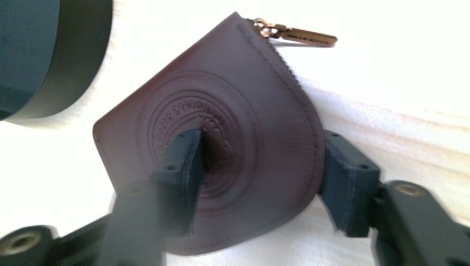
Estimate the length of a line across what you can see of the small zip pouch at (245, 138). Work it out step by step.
Physical size ~ 8.6 cm
Edges: (179, 55), (302, 209)
Size in the image = sqrt((302 - 179)**2 + (209 - 55)**2) = 197 px
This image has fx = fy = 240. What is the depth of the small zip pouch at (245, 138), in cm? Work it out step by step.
Distance from the camera = focal length * physical size / size in the image = 240 * 8.6 / 197 = 10.5 cm
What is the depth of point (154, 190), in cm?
6.6
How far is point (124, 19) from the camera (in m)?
0.14
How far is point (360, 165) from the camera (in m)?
0.07
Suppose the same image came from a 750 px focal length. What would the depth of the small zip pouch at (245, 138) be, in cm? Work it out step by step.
Distance from the camera = focal length * physical size / size in the image = 750 * 8.6 / 197 = 32.7 cm
